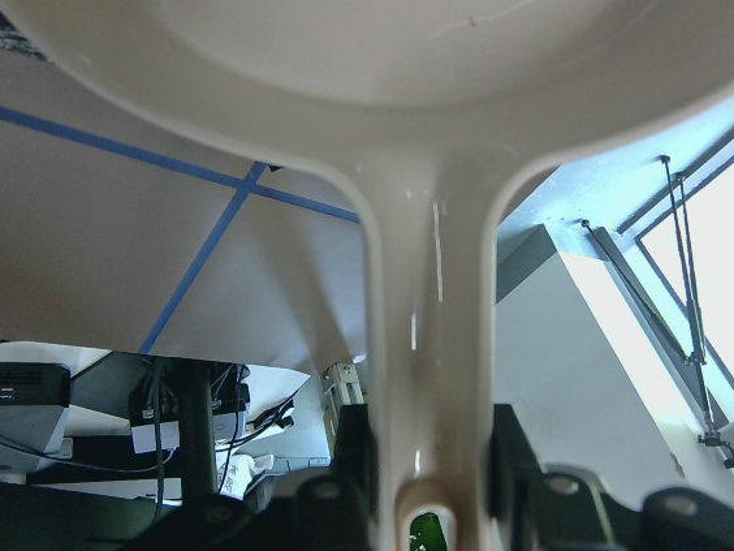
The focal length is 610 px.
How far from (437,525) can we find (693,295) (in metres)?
1.732

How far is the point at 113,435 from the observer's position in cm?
83.6

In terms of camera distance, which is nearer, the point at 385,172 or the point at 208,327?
the point at 385,172

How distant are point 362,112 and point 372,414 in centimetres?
8.7

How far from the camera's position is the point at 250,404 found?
865 mm

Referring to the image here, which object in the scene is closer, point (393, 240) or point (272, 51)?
point (393, 240)

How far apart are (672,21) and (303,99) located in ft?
0.351

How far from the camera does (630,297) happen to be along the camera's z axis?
173.6cm

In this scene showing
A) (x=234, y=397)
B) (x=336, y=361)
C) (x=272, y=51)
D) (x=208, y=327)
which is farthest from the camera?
(x=234, y=397)

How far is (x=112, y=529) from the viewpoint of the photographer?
2.093 ft

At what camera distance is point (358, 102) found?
0.601ft

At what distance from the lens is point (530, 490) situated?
111 mm

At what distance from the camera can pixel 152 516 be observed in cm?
68.8

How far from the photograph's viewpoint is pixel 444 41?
0.590ft

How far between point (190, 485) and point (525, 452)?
60.2 cm

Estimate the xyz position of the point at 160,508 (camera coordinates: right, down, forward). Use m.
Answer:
(-0.232, 0.262, 0.687)

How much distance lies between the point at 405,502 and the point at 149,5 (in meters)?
0.147

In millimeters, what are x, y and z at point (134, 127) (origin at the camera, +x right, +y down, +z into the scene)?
(-150, -96, 399)

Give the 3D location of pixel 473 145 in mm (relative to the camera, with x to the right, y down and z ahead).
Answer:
(27, -33, 156)

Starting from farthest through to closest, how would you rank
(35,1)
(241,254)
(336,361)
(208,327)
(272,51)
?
(336,361) > (208,327) > (241,254) > (272,51) > (35,1)

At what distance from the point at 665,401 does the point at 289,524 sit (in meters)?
1.648

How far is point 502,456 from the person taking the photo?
128 mm

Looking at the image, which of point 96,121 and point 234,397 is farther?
point 234,397
